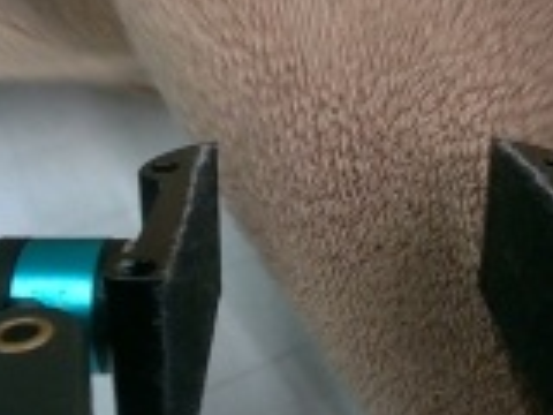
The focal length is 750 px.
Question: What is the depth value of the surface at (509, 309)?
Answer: That's 3.7 inches.

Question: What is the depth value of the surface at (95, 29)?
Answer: That's 6.3 inches.

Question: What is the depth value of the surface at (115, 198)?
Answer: That's 5.7 inches.

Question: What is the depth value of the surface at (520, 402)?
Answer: That's 3.8 inches.

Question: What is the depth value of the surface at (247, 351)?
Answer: That's 5.3 inches.

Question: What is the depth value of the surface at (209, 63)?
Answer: That's 4.6 inches.

